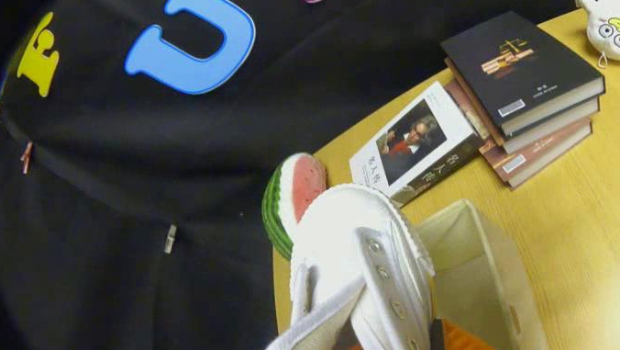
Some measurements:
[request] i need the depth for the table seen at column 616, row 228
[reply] Around 8.5 inches
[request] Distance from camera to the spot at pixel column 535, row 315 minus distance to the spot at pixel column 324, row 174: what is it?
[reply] Around -18.6 inches
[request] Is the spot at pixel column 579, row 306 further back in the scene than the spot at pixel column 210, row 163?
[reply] Nope
